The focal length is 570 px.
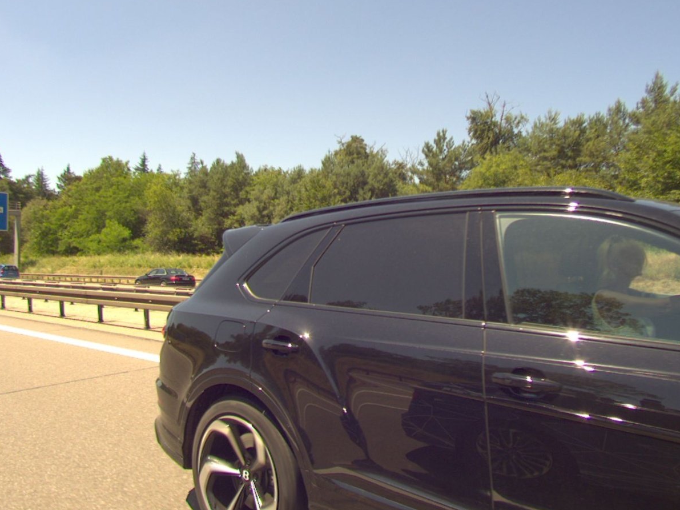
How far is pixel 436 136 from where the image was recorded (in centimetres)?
5368

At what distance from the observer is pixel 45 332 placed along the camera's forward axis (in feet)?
36.2

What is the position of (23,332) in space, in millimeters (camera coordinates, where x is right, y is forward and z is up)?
(-6214, 11049, -1476)

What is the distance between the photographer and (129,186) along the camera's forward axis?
7444 cm

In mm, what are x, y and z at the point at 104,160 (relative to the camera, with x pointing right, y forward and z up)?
(-32512, 78035, 12796)

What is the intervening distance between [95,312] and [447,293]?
1363 cm

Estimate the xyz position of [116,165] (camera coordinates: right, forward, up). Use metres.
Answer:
(-30.99, 78.20, 12.01)

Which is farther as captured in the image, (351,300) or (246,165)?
(246,165)

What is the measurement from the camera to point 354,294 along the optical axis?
11.0 feet

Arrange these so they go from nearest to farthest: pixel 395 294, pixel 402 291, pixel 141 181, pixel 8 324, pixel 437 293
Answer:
pixel 395 294 → pixel 437 293 → pixel 402 291 → pixel 8 324 → pixel 141 181

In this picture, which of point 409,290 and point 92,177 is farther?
point 92,177

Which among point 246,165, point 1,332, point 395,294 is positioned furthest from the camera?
point 246,165

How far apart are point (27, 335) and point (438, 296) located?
32.5 ft

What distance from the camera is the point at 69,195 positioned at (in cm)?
7782

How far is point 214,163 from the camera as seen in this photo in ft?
256

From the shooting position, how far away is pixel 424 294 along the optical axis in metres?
3.46

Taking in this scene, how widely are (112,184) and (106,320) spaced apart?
220 ft

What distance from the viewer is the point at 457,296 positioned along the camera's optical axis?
3354 millimetres

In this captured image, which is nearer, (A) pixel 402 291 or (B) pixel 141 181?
(A) pixel 402 291

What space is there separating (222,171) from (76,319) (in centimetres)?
5733

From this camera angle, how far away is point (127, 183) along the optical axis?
74877 millimetres

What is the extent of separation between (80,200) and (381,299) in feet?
273

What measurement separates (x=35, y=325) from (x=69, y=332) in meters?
1.68
